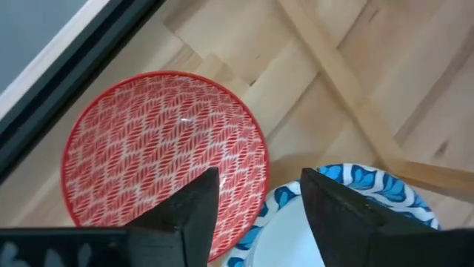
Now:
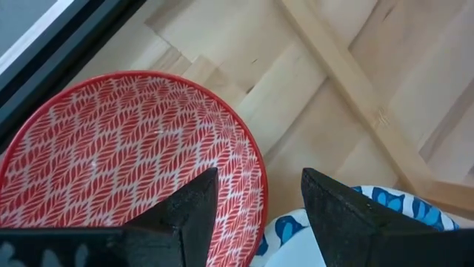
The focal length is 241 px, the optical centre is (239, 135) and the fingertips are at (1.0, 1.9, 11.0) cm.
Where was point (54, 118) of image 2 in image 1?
[101, 108]
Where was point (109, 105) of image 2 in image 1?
[139, 97]
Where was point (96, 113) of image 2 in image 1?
[129, 103]
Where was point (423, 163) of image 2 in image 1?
[397, 147]
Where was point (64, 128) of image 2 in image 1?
[106, 116]
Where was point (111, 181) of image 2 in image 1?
[138, 160]
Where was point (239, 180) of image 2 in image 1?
[245, 158]
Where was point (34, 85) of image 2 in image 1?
[73, 79]
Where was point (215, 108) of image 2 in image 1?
[227, 101]
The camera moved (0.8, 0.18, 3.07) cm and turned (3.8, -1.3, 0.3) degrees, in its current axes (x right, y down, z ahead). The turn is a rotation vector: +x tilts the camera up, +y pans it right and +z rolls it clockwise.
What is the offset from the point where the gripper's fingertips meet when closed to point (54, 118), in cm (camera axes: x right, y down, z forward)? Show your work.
Match in image 1: (101, 108)
Lens distortion: small
Corrected for the turn = (101, 108) rotated by (-3.8, 1.3, -0.3) degrees = (109, 125)
Shift in x = 109 - 54 = 55 px
Pixels from centre = 109 - 239 = -130 px
Depth = (focal length * move right - pixels from centre * move ahead) / shift = (241 * 0.8 - (-130) * 3.07) / 55 = (192.8 - (-399.1)) / 55 = 591.9 / 55 = 10.8 cm
Right of the camera = (x - centre x) * depth / focal length = (54 - 239) * 10.8 / 241 = -8.3 cm
Down from the camera = (y - centre y) * depth / focal length = (118 - 135) * 10.8 / 241 = -0.8 cm
Offset = (right, down, depth) - fingertips = (-8.3, -0.8, 10.8) - (1.0, 1.9, 11.0) = (-9.3, -2.7, -0.2) cm
Between the fingers? no
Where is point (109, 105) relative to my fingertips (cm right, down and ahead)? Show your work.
Match in image 1: (139, 97)
Lens distortion: small
Corrected for the turn = (139, 97) rotated by (-3.8, 1.3, -0.3) degrees = (146, 114)
Shift in x = 146 - 109 = 37 px
Pixels from centre = 146 - 239 = -93 px
Depth = (focal length * move right - pixels from centre * move ahead) / shift = (241 * 0.8 - (-93) * 3.07) / 37 = (192.8 - (-285.51)) / 37 = 478.31 / 37 = 12.9 cm
Right of the camera = (x - centre x) * depth / focal length = (109 - 239) * 12.9 / 241 = -7.0 cm
Down from the camera = (y - centre y) * depth / focal length = (105 - 135) * 12.9 / 241 = -1.6 cm
Offset = (right, down, depth) - fingertips = (-7.0, -1.6, 12.9) - (1.0, 1.9, 11.0) = (-8.0, -3.5, 1.9) cm
Between the fingers? no
